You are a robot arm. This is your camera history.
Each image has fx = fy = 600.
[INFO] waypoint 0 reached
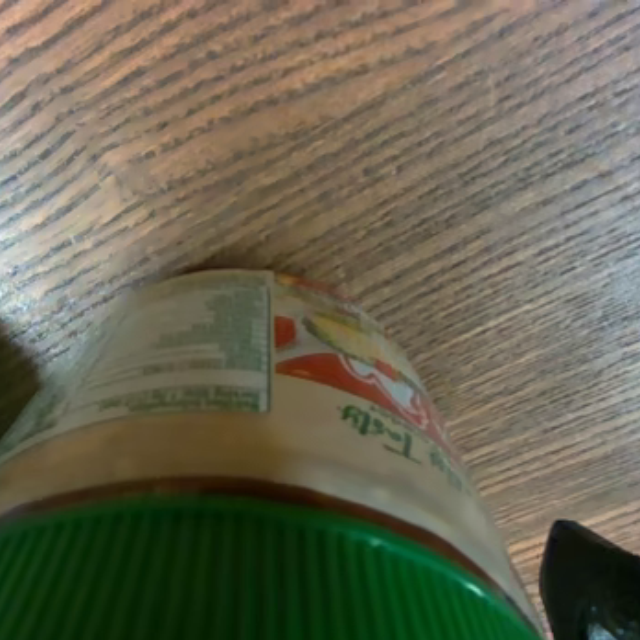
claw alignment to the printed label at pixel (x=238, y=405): 0.1 inches to the left / 1.5 inches up.
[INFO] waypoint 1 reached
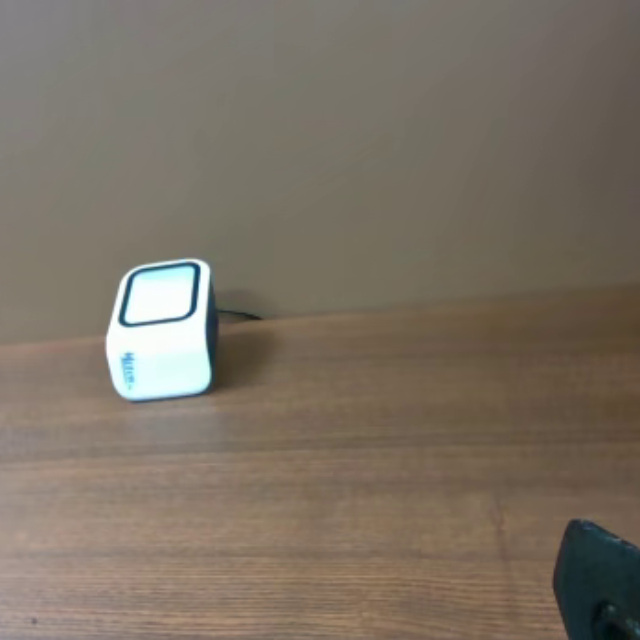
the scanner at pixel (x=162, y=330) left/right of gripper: Left.
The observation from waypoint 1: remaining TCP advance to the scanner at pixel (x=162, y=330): 15.3 inches.
